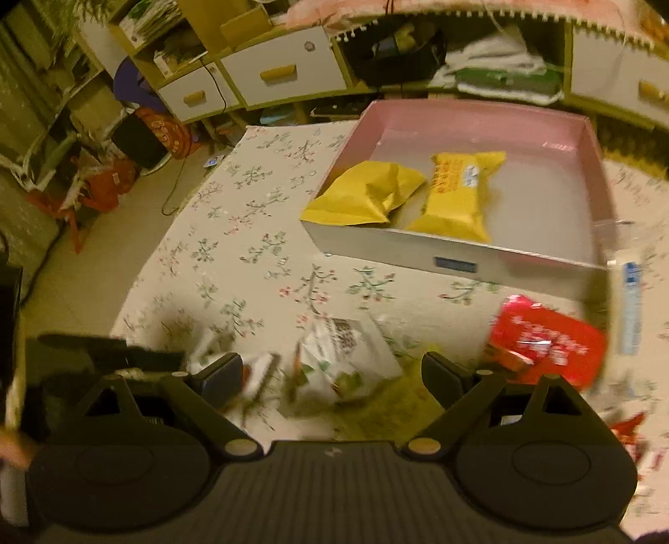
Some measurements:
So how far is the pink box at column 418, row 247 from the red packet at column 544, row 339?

108 millimeters

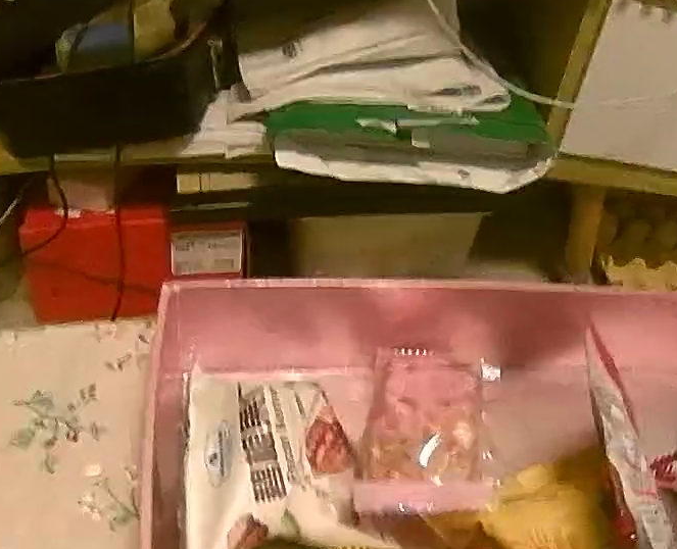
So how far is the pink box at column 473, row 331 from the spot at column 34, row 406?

175 millimeters

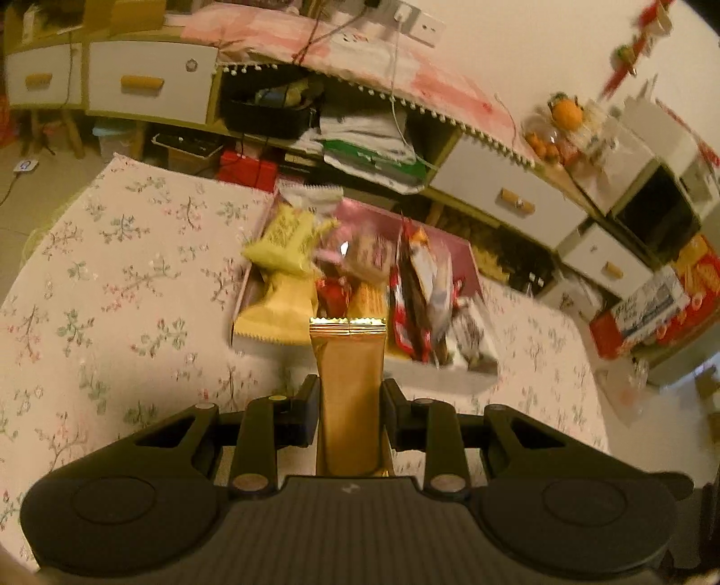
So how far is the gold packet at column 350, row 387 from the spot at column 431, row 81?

725 millimeters

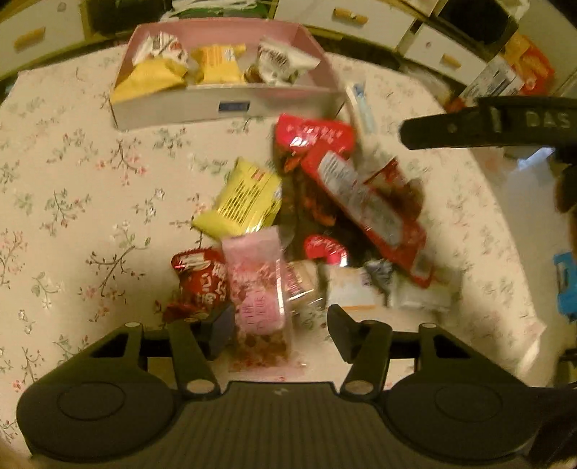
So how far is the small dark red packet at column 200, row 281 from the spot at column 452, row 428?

156 millimeters

